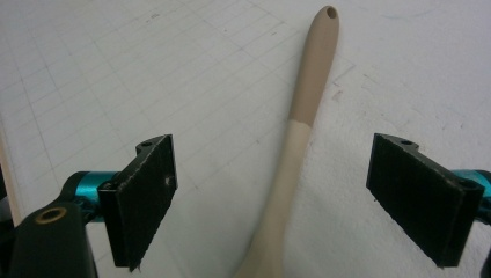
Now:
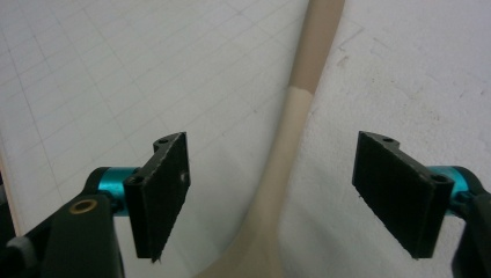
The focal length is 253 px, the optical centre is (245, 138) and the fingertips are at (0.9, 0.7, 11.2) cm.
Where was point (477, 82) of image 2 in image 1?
[457, 116]
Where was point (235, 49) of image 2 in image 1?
[238, 82]
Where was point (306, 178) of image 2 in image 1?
[306, 206]
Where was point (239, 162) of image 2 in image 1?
[244, 190]
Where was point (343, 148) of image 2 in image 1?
[339, 177]
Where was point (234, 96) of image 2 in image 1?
[238, 127]
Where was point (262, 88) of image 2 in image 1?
[264, 120]
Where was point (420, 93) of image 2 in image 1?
[407, 125]
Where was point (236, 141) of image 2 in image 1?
[241, 170]
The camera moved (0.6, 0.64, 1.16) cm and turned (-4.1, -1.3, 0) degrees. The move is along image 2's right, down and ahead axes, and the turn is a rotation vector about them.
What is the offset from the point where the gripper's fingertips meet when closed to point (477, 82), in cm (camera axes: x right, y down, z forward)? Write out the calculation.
In image 1: (457, 116)
Lens distortion: small
Corrected for the turn = (457, 116) rotated by (4.1, 1.3, 0) degrees = (469, 97)
Shift in y = 97 - 82 = 15 px
Pixels from centre = 97 - 138 = -41 px
Depth = (focal length * move down - pixels from centre * move ahead) / shift = (253 * 0.64 - (-41) * 1.16) / 15 = (161.92 - (-47.56)) / 15 = 209.48 / 15 = 14.0 cm
Right of the camera ~ 13.0 cm
Down from the camera ~ -3.1 cm
Offset = (right, down, depth) - fingertips = (13.0, -3.1, 14.0) - (0.9, 0.7, 11.2) = (12.1, -3.8, 2.8) cm
Is that point where the fingertips would close? no
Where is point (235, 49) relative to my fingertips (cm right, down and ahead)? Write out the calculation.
In image 1: (238, 82)
Lens distortion: small
Corrected for the turn = (238, 82) rotated by (4.1, 1.3, 0) degrees = (244, 63)
Shift in y = 63 - 49 = 14 px
Pixels from centre = 63 - 138 = -75 px
Depth = (focal length * move down - pixels from centre * move ahead) / shift = (253 * 0.64 - (-75) * 1.16) / 14 = (161.92 - (-87)) / 14 = 248.92 / 14 = 17.8 cm
Right of the camera = (x - centre x) * depth / focal length = (235 - 245) * 17.8 / 253 = -0.7 cm
Down from the camera = (y - centre y) * depth / focal length = (49 - 138) * 17.8 / 253 = -6.3 cm
Offset = (right, down, depth) - fingertips = (-0.7, -6.3, 17.8) - (0.9, 0.7, 11.2) = (-1.6, -7.0, 6.6) cm
Is that point where the fingertips would close? no
